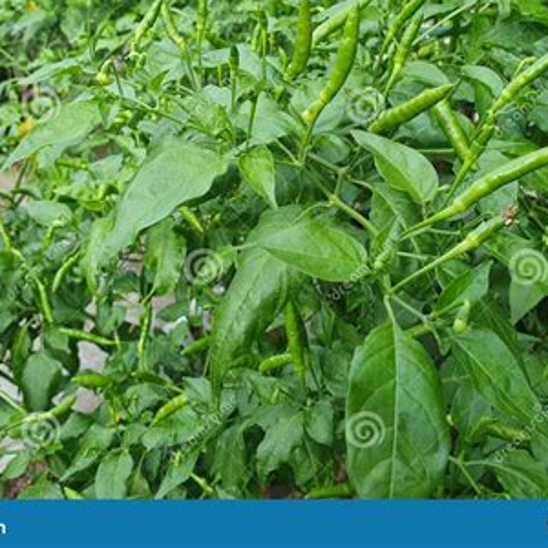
Operator: How far off is the green chili pepper located at <494, 183> from whoever took this picture (m)? Answer in JSON.
Robot: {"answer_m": 0.557}
Operator: I need the actual distance from the green chili pepper located at <494, 183> to the green leaf located at <395, 419>, not the on-screen one. In m, please. Answer in JSON.
Robot: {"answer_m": 0.101}
Operator: Could you estimate how far the green leaf located at <395, 419> is from the camera (m)? Answer in JSON.
Robot: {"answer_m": 0.533}
